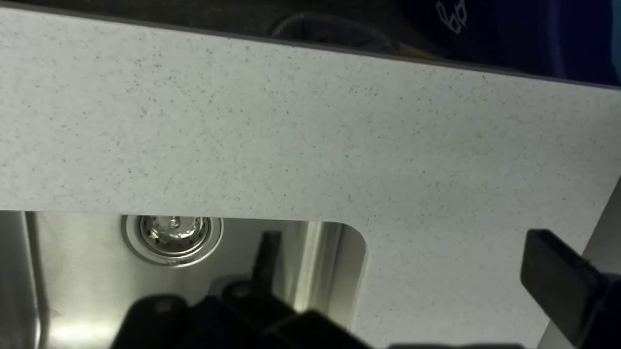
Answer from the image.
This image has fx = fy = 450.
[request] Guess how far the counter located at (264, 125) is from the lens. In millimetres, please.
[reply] Close to 364 millimetres.
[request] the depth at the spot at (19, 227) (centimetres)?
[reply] 50.9 centimetres from the camera.
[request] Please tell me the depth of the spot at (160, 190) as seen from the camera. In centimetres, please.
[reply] It's about 36.9 centimetres away.
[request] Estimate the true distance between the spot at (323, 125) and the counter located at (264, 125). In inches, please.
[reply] approx 1.9 inches
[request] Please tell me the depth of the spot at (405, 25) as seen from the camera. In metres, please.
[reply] Around 1.196 metres.
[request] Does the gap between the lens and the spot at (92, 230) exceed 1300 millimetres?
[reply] no
